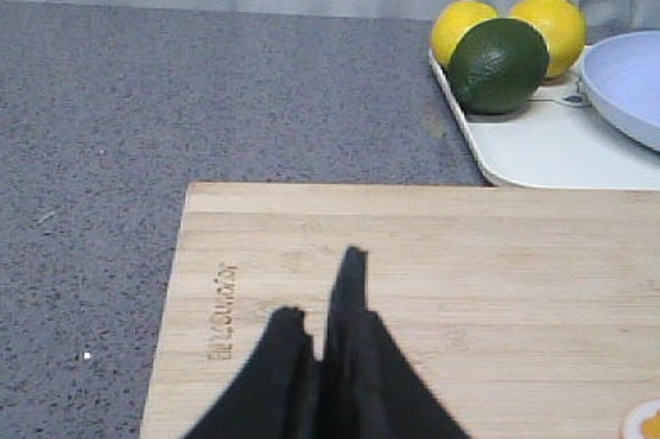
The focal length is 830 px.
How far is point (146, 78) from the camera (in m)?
0.660
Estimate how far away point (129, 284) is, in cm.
41.3
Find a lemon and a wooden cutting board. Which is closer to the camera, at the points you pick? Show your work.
Lemon: at (465, 14), depth ≈ 66.8 cm
Wooden cutting board: at (547, 309), depth ≈ 38.4 cm
Depths: 38.4 < 66.8
Closer: wooden cutting board
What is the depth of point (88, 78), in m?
0.654
